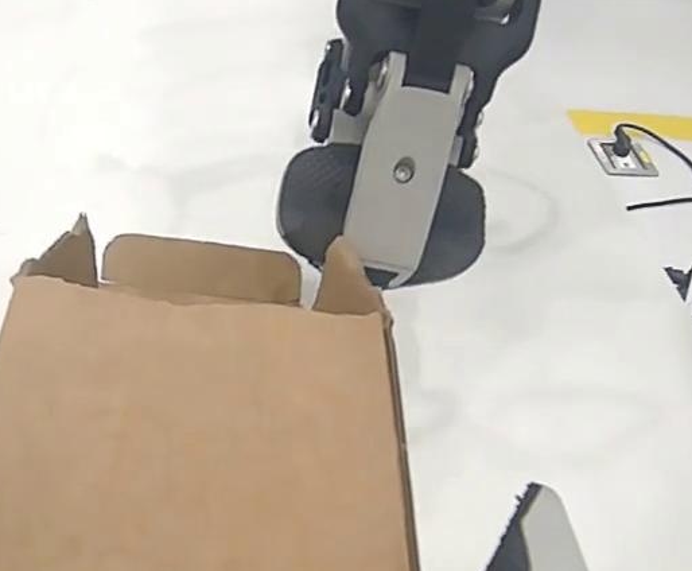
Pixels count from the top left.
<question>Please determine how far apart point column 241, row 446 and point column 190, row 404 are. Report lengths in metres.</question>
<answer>Just about 0.013 metres.</answer>
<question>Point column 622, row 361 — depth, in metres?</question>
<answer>That's 0.283 metres.</answer>
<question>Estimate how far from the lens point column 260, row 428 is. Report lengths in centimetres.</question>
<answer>About 11.7 centimetres from the camera.</answer>
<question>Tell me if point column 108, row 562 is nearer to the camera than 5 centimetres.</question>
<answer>no</answer>
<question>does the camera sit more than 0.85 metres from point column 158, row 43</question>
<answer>no</answer>
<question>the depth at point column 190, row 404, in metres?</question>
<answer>Around 0.118 metres.</answer>
